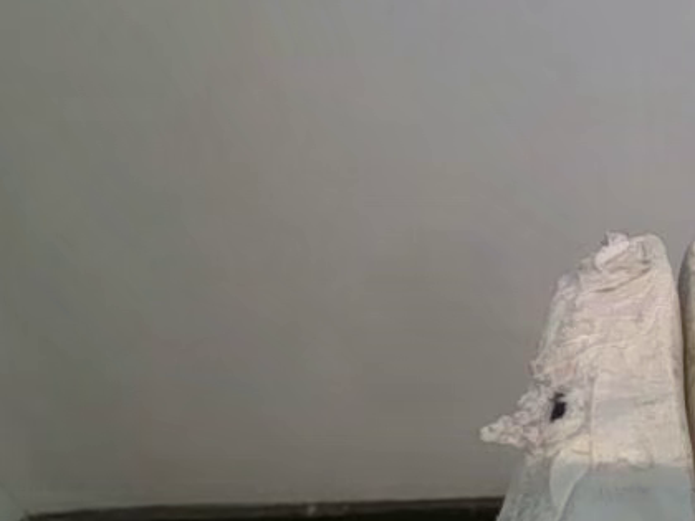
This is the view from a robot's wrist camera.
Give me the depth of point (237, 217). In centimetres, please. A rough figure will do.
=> 65 centimetres
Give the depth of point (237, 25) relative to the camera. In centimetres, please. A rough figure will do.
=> 56 centimetres
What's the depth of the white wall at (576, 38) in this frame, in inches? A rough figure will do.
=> 21 inches
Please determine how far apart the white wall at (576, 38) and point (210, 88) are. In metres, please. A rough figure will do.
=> 0.19 metres
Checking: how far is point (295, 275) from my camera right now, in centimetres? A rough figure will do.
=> 68 centimetres
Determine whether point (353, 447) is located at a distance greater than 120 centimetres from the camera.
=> No
